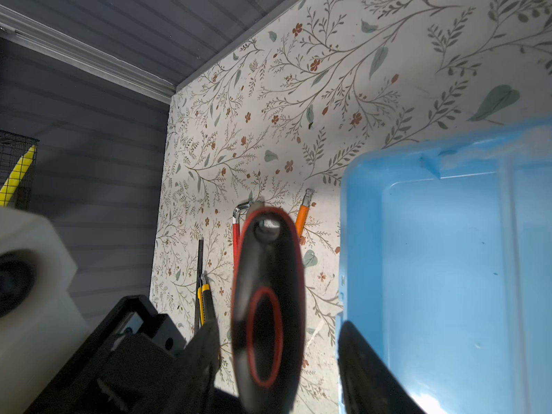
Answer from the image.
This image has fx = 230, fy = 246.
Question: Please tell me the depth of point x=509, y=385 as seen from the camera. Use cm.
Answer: 16.3 centimeters

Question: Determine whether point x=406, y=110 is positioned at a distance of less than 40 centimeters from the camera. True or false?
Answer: True

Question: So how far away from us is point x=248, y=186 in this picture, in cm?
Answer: 39.6 centimeters

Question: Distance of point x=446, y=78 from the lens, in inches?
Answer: 8.0 inches

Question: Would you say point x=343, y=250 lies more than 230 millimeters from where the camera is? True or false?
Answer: False

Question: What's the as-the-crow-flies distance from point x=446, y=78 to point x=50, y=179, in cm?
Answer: 77.6 centimeters

